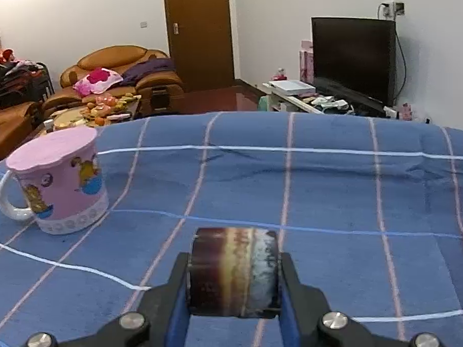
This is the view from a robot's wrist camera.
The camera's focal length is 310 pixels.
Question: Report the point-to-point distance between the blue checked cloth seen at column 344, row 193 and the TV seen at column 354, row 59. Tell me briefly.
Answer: ~1.568 meters

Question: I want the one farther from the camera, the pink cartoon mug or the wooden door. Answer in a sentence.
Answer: The wooden door is farther.

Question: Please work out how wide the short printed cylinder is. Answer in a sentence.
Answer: That'd be about 0.029 meters.

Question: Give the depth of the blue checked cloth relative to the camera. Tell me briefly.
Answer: About 0.286 meters from the camera.

